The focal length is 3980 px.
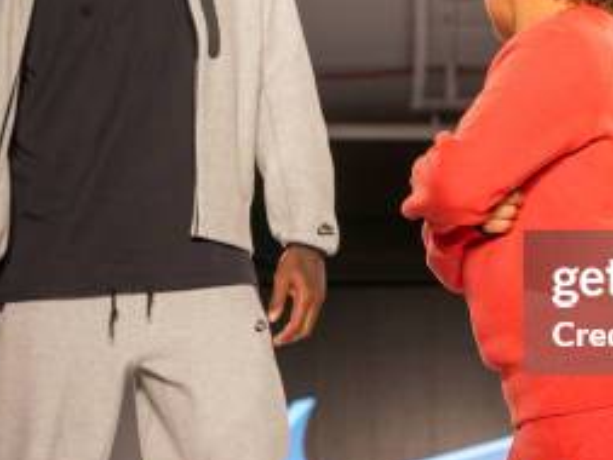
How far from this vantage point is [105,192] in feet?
13.9

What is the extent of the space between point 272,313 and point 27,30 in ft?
1.34

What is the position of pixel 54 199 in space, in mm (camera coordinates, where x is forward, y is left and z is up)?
(4262, 270, 32)

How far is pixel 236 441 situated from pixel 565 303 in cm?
39

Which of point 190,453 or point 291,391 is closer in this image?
point 190,453

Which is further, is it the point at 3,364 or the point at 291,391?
the point at 291,391

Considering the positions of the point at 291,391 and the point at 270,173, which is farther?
the point at 291,391

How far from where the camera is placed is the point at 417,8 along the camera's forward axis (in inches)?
895

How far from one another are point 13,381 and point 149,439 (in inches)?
6.4

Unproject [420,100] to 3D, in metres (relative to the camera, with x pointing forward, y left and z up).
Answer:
(26.87, -0.77, 0.88)

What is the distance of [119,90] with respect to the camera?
429cm

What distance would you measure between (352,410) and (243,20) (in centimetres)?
2752

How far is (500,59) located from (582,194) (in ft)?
0.64

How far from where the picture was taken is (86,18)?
433 cm

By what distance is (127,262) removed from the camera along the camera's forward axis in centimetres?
421

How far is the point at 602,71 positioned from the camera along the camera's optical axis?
430cm

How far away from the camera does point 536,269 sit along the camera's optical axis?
4293 millimetres

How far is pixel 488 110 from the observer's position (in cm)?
427

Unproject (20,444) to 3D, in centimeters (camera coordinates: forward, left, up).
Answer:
(420, 30, -23)

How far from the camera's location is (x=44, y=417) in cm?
418

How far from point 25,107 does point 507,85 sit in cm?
52
